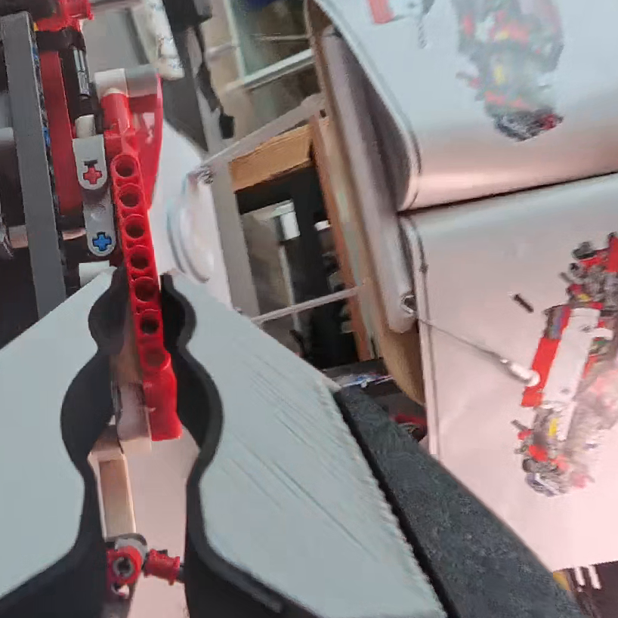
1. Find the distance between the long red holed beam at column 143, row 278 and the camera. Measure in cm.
Roughly 13.6 cm.
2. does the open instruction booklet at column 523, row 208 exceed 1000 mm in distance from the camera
No.
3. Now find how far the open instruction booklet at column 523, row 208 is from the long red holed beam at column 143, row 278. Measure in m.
Roughly 0.346 m.
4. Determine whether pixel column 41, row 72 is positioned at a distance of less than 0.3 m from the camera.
Yes.
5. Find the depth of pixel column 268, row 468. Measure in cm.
Roughly 8.3 cm.
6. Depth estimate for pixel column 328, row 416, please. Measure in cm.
Roughly 9.4 cm.
